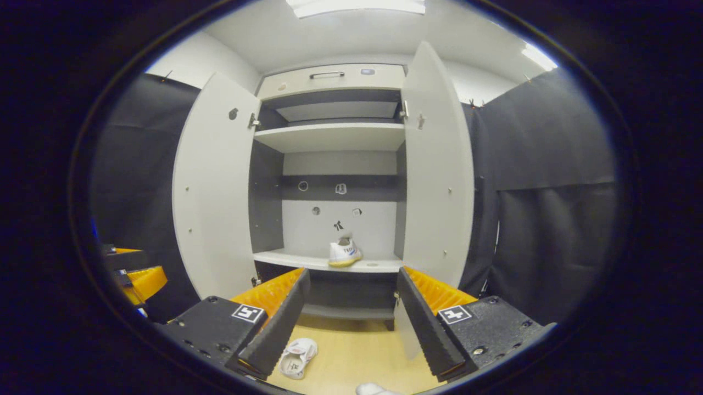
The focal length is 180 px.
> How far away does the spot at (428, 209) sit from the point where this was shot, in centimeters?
Its depth is about 29.6 cm.
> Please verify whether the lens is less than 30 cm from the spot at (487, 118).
Nope.
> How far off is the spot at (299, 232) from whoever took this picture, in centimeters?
74.0 cm or so.
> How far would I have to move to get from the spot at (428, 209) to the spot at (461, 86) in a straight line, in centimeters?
Just about 139.8 cm.
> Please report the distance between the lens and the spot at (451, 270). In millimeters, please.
Close to 190 mm.
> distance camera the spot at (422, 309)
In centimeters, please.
7.9 cm.
